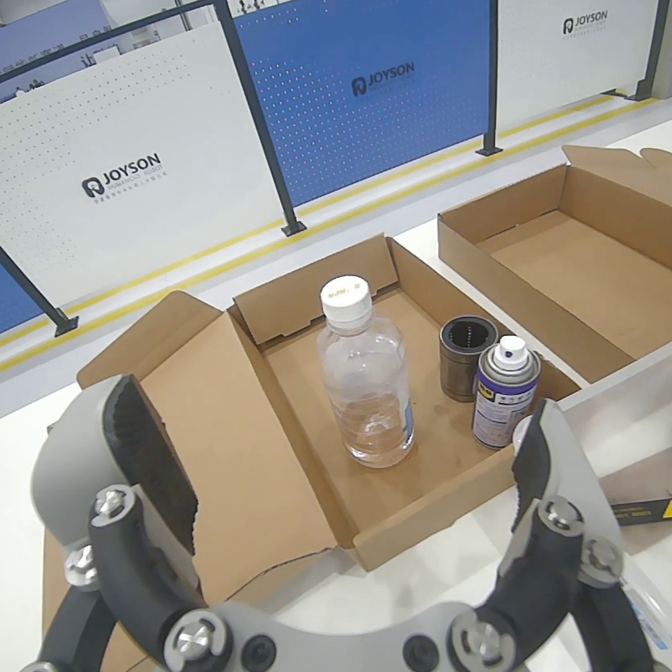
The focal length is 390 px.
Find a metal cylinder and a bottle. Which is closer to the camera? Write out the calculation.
Metal cylinder: pixel (464, 336), depth ~ 36.4 cm
Bottle: pixel (359, 345), depth ~ 25.2 cm
Comparison: 25.2 < 36.4
Closer: bottle
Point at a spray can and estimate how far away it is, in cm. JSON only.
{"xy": [506, 374], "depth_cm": 27.8}
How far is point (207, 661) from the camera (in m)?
0.056
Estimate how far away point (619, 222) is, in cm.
47.8
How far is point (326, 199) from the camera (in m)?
2.492
